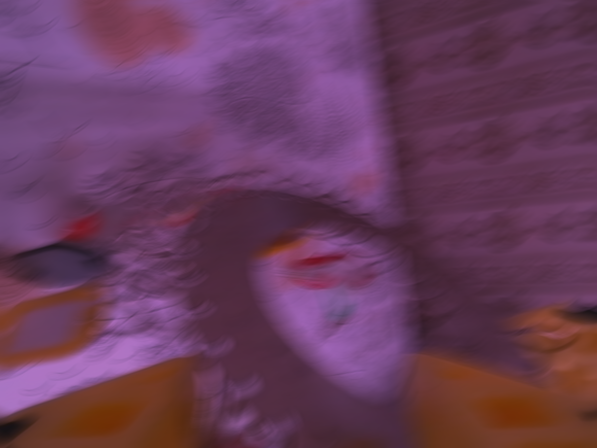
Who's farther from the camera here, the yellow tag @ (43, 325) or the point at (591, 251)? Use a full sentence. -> Depth comparison of the yellow tag @ (43, 325) and the point at (591, 251): the farther is the point at (591, 251).
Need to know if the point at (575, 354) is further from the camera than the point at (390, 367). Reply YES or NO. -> NO.
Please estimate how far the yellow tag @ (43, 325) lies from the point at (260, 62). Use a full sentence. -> The actual distance between the yellow tag @ (43, 325) and the point at (260, 62) is close to 26.6 cm.
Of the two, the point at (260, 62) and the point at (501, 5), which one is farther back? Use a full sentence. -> Checking the point at (260, 62) against the point at (501, 5), the farther from the camera turns out to be the point at (501, 5).
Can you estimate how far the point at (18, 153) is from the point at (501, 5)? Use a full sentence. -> Measured point to point, the point at (501, 5) and the point at (18, 153) are 64.6 cm apart.
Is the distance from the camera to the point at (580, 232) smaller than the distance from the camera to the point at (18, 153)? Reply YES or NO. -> NO.
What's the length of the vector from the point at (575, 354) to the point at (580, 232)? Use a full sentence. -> The point at (575, 354) and the point at (580, 232) are 51.7 cm apart.
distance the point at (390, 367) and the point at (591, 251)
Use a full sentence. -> The direct distance between the point at (390, 367) and the point at (591, 251) works out to 34.1 cm.
